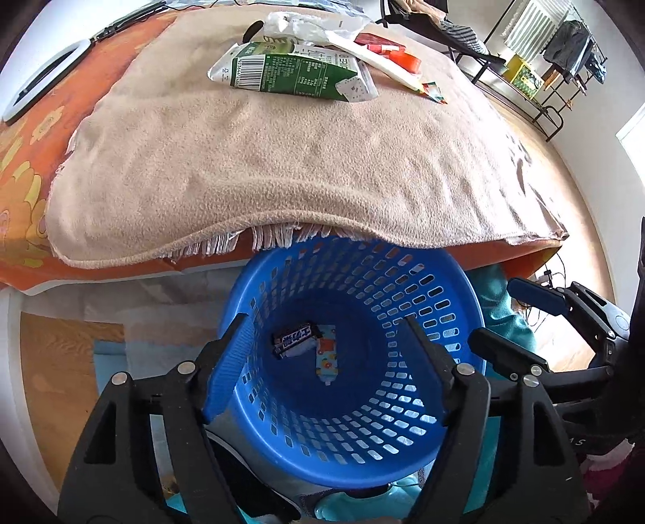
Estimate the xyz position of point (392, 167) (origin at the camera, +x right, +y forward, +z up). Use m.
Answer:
(0.054, 0.182, 0.068)

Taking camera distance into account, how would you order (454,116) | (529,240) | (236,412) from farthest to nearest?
(454,116), (529,240), (236,412)

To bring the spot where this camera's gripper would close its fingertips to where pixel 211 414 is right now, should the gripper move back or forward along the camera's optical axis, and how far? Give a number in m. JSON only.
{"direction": "back", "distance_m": 0.070}

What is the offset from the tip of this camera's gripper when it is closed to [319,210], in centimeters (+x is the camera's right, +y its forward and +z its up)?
(-0.2, 1.6, 6.1)

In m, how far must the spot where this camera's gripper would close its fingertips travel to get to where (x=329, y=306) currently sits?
0.294

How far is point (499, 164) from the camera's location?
0.256 metres

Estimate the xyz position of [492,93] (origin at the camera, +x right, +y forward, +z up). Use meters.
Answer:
(1.533, 1.496, 1.459)

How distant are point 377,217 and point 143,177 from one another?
15.8 cm

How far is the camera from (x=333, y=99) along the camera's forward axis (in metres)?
0.188

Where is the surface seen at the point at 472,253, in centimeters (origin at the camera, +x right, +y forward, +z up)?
(16.3, 23.8, 0.1)

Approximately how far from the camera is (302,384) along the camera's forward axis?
0.369 m

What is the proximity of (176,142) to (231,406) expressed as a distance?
0.619 feet

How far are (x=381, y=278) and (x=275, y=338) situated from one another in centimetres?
20.5

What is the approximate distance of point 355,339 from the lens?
414 millimetres

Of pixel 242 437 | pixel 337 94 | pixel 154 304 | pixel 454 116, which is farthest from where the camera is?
pixel 154 304

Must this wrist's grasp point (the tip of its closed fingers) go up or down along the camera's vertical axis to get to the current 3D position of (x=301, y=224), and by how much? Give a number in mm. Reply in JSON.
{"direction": "up", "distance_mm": 52}

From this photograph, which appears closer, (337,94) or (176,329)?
(337,94)

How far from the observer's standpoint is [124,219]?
0.374 feet

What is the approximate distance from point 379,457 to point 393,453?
0.013 meters

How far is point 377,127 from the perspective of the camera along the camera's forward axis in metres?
0.198

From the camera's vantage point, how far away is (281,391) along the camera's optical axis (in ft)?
1.140

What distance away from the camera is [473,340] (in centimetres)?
12.0

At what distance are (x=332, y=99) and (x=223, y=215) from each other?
0.143 metres

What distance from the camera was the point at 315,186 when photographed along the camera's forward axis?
14.4 centimetres

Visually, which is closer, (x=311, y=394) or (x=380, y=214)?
(x=380, y=214)

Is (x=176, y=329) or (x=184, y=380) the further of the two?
(x=176, y=329)

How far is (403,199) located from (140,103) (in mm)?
240
